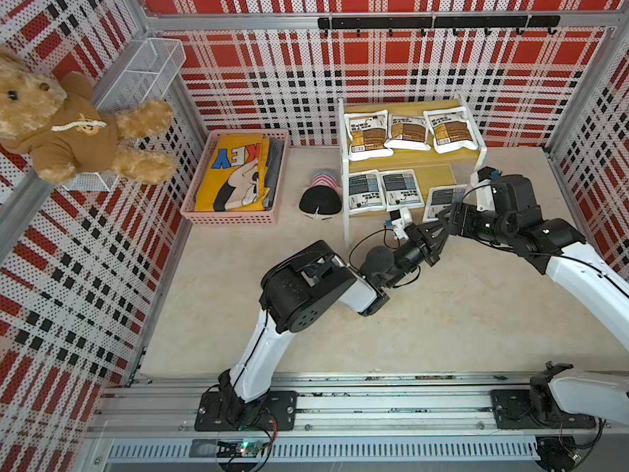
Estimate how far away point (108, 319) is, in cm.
79.6
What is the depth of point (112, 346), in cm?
80.4
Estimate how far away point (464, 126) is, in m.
0.786
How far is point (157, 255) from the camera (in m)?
0.984
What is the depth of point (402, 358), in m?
0.822
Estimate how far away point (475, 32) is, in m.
0.972
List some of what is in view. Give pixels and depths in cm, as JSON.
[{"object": "black doll with striped hat", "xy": [321, 201], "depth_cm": 99.9}, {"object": "pink plastic basket", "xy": [236, 179], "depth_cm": 106.3}, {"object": "green circuit board", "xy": [225, 448], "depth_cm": 73.2}, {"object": "yellow printed folded cloth", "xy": [234, 178], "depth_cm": 106.3}, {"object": "white wire mesh basket", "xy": [149, 72], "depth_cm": 79.3}, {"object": "black hook rail", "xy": [453, 23], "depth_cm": 92.8}]
